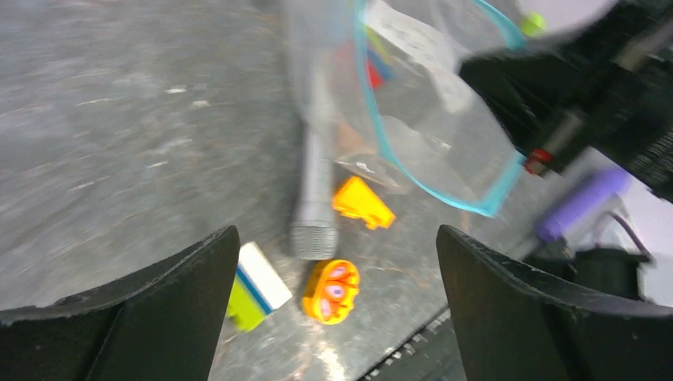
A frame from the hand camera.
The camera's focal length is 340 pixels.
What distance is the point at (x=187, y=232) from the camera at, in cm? roughly 31.9 cm
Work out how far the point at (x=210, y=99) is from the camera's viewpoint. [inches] roughly 13.7 in
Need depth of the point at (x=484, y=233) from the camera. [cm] roughly 47.8 cm
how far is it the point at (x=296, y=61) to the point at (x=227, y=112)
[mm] roughly 104 mm
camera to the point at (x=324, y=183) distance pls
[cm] roughly 35.7 cm
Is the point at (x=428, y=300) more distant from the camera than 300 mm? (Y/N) Y
